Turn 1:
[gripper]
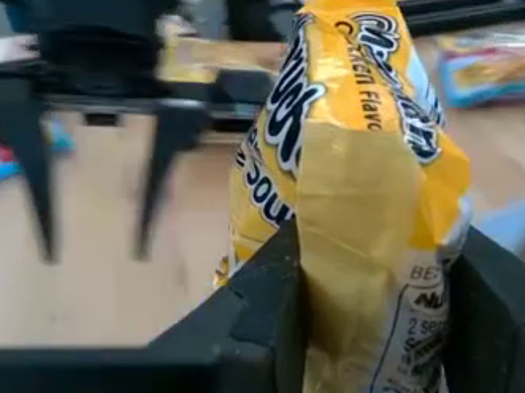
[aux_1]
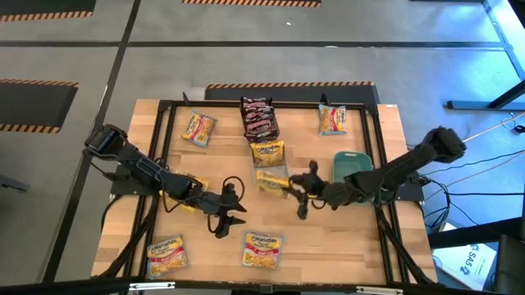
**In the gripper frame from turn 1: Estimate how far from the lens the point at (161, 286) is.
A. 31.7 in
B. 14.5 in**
B.

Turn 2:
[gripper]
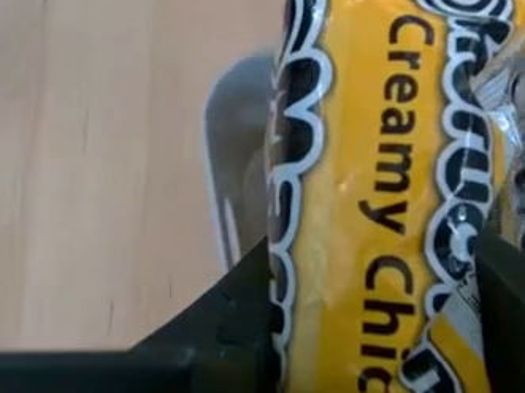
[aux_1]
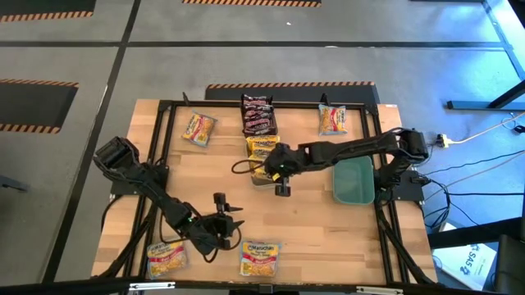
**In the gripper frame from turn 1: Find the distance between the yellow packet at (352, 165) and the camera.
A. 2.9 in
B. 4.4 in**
A.

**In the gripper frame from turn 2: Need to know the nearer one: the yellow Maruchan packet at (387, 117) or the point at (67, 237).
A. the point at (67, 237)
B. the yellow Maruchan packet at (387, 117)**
B.

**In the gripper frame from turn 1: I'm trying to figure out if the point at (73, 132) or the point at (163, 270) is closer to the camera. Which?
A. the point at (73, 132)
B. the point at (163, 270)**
B.

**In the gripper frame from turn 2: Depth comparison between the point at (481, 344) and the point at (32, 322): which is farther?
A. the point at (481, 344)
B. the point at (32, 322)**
B.

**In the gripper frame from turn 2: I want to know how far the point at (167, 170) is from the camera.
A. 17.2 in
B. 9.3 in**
B.

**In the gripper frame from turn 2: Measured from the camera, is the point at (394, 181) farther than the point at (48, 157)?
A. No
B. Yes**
A.

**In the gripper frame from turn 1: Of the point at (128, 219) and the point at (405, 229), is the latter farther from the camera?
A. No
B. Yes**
A.

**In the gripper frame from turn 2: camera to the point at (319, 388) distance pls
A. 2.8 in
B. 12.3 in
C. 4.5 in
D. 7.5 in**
A.

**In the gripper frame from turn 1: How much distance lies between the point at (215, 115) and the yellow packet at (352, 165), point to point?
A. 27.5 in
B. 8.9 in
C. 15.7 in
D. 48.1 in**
B.

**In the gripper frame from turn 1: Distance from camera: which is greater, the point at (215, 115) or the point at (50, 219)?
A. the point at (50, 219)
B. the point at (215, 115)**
B.

